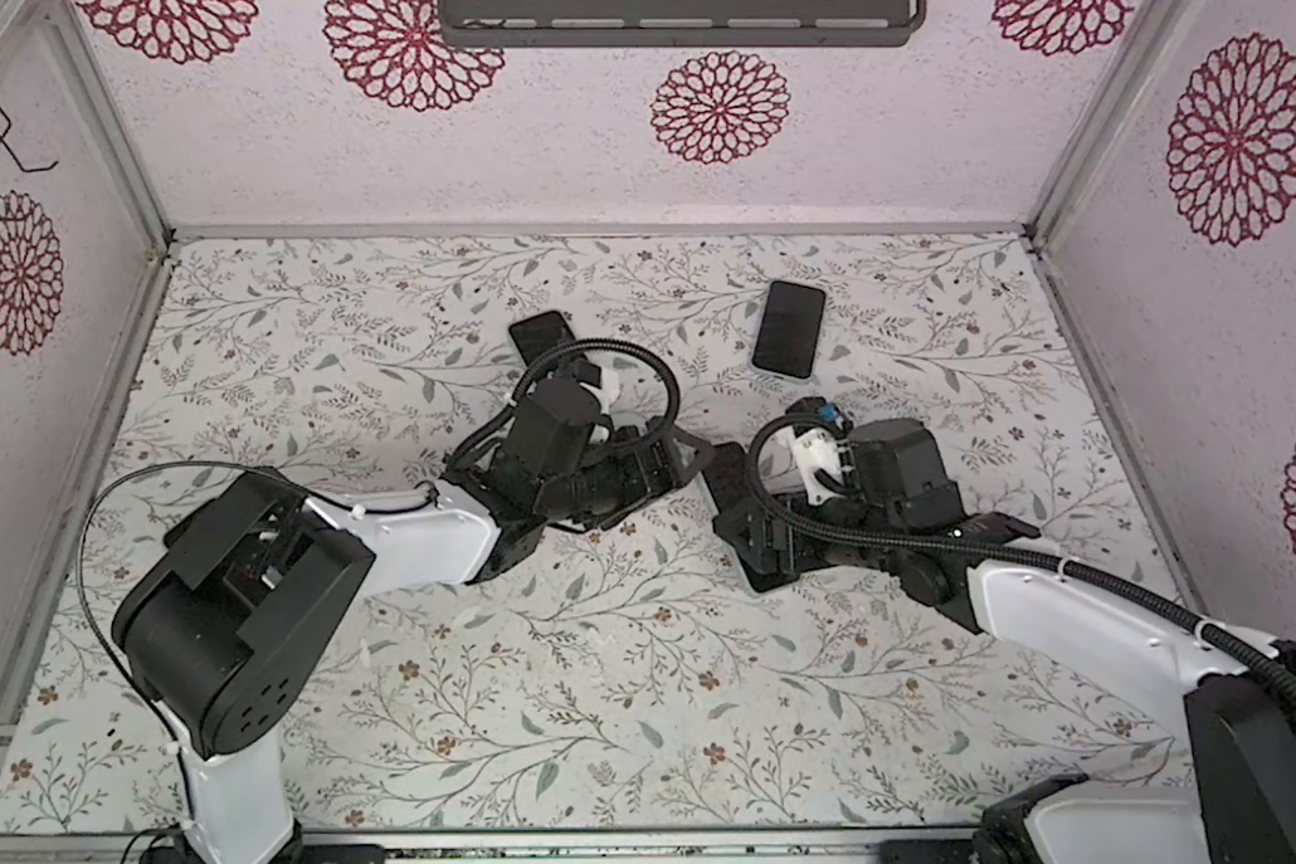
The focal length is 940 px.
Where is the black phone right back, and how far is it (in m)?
(788, 338), 1.142 m
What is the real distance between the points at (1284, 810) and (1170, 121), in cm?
83.8
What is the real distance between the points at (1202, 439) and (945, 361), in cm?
26.5
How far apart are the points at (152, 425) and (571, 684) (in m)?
0.547
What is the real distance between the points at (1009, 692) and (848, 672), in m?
0.146
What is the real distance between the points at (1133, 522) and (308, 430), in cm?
88.4
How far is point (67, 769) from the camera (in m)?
0.824
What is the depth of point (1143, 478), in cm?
106.3
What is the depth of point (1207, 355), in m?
0.984
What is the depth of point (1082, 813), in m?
0.608
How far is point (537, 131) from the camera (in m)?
1.170
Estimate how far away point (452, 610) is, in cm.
91.7
